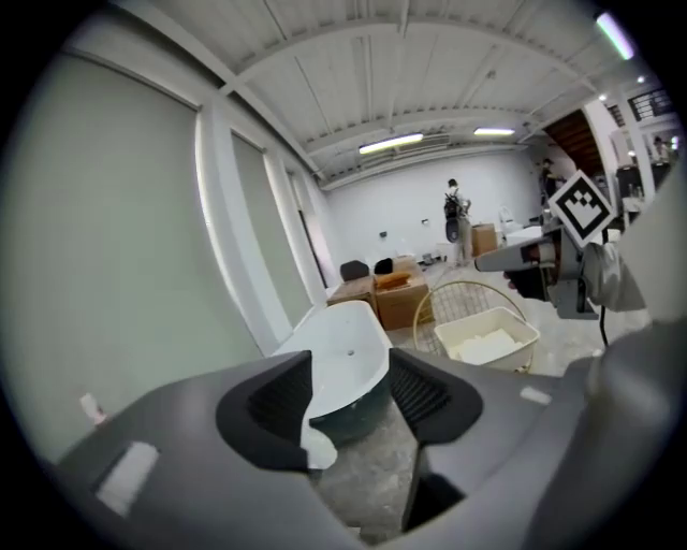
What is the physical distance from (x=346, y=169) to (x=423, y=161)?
1.881 metres

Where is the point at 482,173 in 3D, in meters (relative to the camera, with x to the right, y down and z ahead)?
(3.435, -2.456, 2.968)

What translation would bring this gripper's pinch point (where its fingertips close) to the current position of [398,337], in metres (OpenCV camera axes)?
(0.517, 0.618, 1.391)

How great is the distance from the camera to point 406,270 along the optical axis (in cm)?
187.1

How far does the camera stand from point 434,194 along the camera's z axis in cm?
335.3

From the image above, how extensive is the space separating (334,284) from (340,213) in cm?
196.1

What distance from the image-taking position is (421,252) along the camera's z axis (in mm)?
3688

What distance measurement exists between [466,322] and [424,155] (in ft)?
12.325

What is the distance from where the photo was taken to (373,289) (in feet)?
5.491

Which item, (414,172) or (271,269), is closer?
(271,269)

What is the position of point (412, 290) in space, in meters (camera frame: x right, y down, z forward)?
(0.665, 0.198, 1.538)

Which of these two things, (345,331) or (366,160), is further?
(366,160)

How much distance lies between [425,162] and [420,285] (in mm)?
3424

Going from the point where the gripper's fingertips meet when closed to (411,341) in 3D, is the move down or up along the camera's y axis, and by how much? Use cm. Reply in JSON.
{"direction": "down", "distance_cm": 61.0}

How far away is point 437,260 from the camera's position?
142.54 inches

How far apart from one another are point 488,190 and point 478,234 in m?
1.587

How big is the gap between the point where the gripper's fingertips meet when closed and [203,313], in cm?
94.9

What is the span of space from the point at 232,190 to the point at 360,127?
2275mm

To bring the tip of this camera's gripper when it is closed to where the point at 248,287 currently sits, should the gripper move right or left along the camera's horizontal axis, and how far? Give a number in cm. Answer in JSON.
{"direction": "left", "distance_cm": 61.1}

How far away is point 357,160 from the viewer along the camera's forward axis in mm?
3165

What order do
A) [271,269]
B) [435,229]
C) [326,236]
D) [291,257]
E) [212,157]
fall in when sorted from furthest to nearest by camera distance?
[435,229]
[326,236]
[291,257]
[271,269]
[212,157]

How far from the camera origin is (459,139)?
8.660 ft

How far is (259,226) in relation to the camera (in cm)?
132.1

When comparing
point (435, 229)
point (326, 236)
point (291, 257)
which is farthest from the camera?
point (435, 229)

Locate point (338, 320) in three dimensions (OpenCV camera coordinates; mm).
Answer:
(-62, 417, 1309)

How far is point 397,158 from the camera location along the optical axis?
300.1 centimetres
